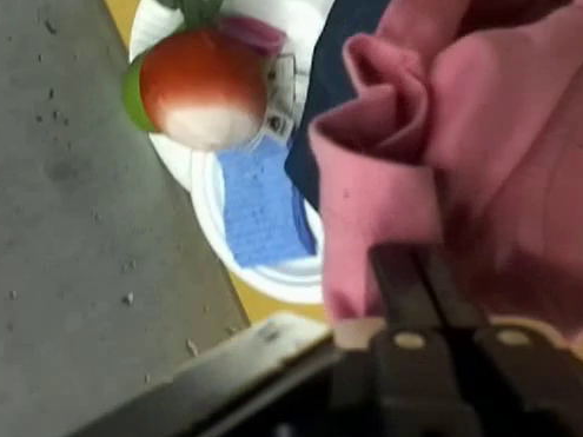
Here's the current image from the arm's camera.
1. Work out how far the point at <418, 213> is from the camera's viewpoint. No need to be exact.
about 167 millimeters
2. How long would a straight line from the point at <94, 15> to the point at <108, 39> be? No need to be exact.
about 22 millimeters
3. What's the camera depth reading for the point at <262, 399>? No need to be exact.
about 110 millimeters
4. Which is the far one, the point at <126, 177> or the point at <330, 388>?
the point at <126, 177>
